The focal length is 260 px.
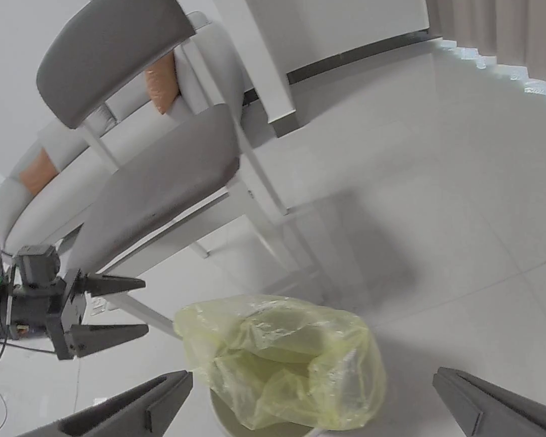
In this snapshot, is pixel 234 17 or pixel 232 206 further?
pixel 234 17

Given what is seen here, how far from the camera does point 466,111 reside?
855mm

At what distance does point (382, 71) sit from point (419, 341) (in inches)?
60.77

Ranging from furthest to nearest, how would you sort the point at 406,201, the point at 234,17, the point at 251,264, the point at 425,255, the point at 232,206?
the point at 234,17 > the point at 251,264 > the point at 406,201 > the point at 425,255 > the point at 232,206

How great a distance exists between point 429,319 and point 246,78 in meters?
1.855

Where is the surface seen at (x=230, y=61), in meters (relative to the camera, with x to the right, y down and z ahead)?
(-0.290, -0.988, 1.538)

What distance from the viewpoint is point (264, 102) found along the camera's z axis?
47.75 inches

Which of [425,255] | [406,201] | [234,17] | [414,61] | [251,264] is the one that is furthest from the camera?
[414,61]

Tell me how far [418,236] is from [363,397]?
491mm

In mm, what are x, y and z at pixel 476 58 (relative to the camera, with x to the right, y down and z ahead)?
(1130, -971, 1105)

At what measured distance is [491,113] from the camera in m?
0.788

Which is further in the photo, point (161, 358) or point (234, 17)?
point (234, 17)

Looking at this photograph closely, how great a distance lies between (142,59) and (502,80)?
4.840 feet

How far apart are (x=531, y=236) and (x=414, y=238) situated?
1.033 ft

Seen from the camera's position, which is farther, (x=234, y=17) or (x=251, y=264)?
(x=234, y=17)

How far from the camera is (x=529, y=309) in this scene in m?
0.369

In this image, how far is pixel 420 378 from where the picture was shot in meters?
0.408

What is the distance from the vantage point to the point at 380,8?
1.397 meters

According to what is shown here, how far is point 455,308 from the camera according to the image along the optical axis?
46.0cm

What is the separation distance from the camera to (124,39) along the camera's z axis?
486 millimetres

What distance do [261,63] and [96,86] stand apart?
76.3 cm

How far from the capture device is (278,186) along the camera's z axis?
1038 mm

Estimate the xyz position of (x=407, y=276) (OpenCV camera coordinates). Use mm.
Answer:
(323, 137, 565)
